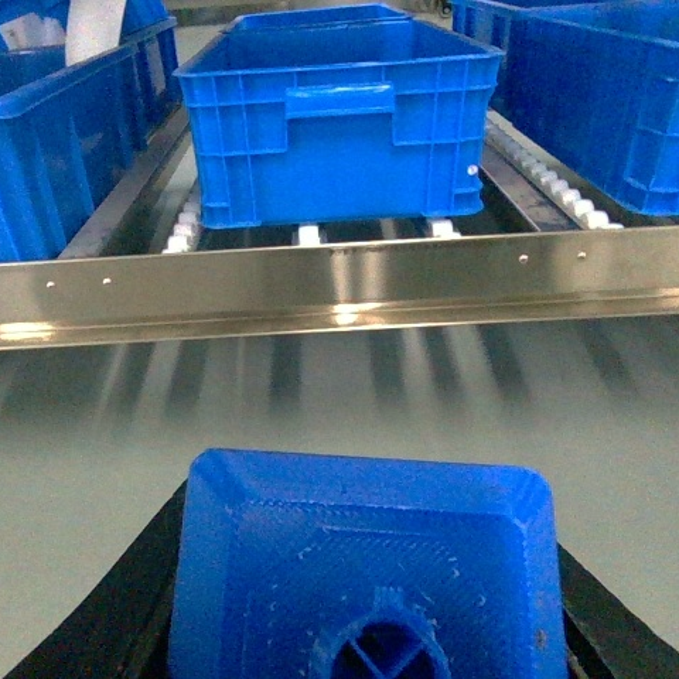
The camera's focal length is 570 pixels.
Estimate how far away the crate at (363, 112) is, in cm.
57.4
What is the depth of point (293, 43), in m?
0.916
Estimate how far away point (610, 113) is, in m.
0.641
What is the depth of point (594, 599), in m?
0.068
